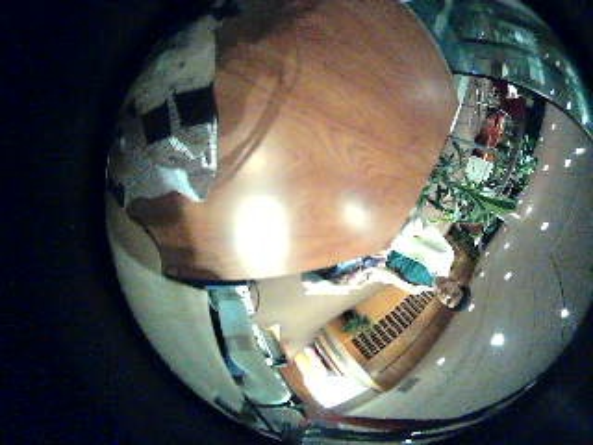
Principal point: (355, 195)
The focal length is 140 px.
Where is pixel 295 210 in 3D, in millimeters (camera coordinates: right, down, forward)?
(-94, 23, 207)

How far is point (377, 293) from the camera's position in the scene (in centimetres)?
418.2

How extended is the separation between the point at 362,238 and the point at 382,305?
5.028 meters

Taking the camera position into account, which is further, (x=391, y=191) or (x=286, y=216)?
(x=391, y=191)

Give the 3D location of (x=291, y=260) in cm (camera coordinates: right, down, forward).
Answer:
(-13.0, 13.1, 25.2)

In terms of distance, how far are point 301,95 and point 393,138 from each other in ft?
0.601

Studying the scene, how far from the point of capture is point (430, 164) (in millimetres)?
395

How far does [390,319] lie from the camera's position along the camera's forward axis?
11.963 feet

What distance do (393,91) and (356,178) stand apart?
17.0 centimetres

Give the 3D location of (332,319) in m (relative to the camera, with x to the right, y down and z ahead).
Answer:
(-0.699, 3.727, 3.265)

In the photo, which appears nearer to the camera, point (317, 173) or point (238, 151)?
point (238, 151)

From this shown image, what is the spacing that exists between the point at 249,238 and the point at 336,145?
196 millimetres

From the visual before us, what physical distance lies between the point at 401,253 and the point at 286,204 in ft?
2.693

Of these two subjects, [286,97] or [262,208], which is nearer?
[286,97]

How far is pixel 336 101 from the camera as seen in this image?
0.162 m

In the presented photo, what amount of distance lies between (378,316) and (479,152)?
597.2cm

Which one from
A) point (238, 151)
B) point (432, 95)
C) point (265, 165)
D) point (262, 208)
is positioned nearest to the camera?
point (238, 151)

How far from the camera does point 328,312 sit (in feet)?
8.979

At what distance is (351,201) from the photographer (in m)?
0.270

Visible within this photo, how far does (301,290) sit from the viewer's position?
1.625 meters

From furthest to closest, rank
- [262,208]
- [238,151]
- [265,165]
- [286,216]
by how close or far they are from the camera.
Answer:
1. [286,216]
2. [262,208]
3. [265,165]
4. [238,151]

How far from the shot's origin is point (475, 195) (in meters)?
0.504

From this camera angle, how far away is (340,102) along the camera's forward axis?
166mm
